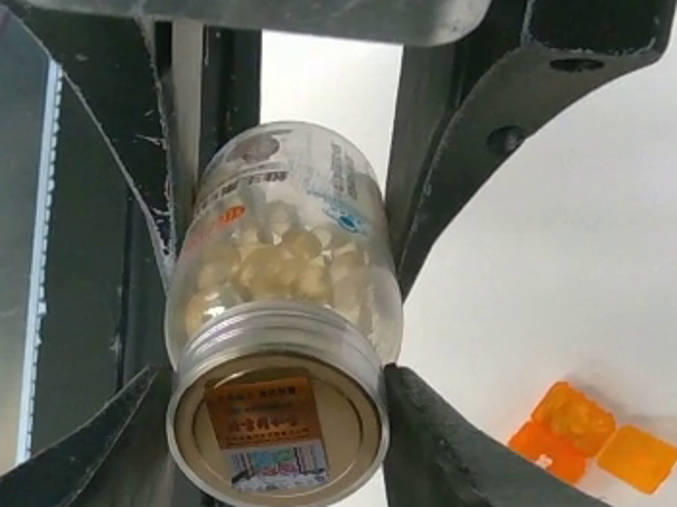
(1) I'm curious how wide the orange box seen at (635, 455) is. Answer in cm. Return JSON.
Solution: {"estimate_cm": 3.5}
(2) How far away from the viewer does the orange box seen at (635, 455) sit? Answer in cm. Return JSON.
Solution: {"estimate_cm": 38.8}
